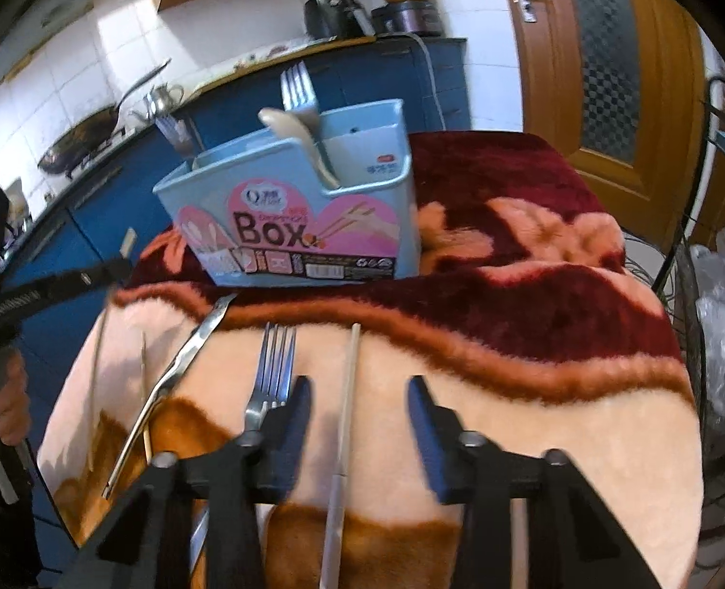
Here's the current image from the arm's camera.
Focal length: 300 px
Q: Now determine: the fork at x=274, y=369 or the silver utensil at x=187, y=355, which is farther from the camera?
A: The silver utensil.
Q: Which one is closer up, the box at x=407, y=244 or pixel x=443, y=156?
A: The box at x=407, y=244.
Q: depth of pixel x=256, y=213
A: 6.9 in.
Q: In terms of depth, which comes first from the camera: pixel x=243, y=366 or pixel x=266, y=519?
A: Pixel x=266, y=519.
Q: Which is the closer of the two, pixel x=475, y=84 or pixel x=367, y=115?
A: Pixel x=367, y=115.
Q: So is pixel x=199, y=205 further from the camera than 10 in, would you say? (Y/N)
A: N.
